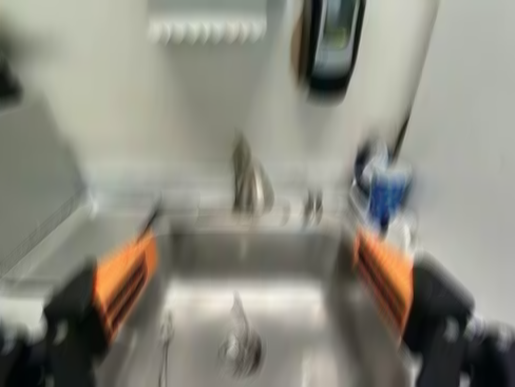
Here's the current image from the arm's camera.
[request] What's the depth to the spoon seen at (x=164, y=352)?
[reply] 608 mm
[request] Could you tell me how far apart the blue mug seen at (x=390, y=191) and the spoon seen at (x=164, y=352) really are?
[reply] 663 mm
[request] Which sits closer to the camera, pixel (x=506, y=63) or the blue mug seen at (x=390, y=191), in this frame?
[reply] Pixel (x=506, y=63)
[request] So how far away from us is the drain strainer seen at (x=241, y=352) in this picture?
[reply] 616 mm
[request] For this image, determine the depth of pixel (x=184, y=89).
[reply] 653 mm
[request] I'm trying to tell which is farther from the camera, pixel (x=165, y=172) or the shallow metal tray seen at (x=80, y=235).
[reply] Pixel (x=165, y=172)
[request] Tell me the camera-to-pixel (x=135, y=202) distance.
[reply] 753 mm
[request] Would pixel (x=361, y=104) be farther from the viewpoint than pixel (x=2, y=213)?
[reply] Yes
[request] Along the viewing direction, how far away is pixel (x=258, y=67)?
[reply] 627 mm
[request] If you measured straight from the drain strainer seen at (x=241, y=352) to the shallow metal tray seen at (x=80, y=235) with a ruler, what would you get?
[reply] 498 mm
